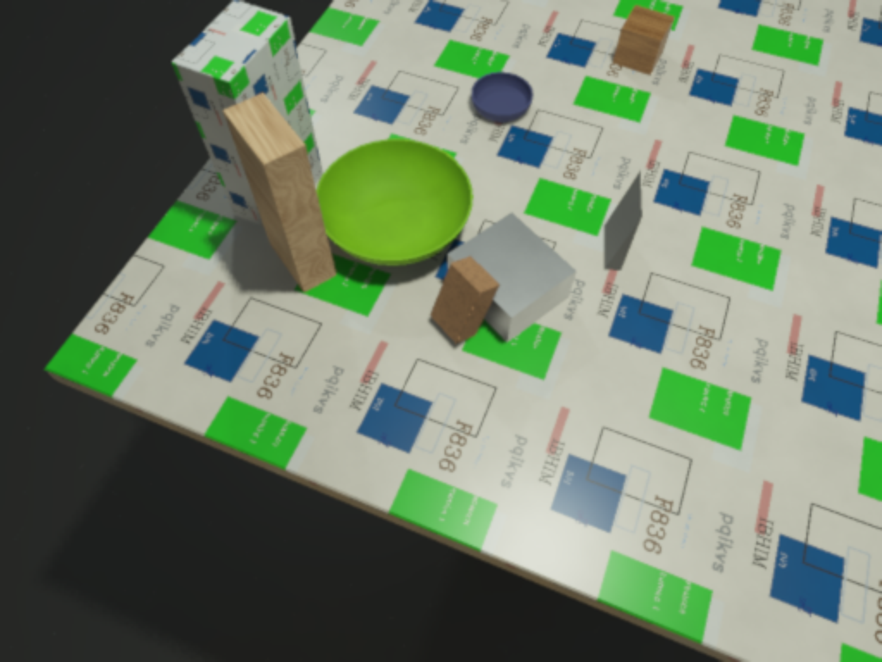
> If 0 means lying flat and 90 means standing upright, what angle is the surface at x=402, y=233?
Roughly 0 deg.
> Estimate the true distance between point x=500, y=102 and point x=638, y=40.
Roughly 7.5 inches.
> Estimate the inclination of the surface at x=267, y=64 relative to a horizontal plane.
Roughly 90 deg.
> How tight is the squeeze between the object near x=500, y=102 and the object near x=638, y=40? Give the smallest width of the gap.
Roughly 5.1 inches.
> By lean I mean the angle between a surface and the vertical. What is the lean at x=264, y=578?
Roughly 90 deg.
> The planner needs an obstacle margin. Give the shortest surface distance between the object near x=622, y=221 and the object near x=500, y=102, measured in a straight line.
Roughly 7.2 inches.
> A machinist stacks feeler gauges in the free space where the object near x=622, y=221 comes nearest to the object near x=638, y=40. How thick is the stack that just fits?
Roughly 10.2 inches.
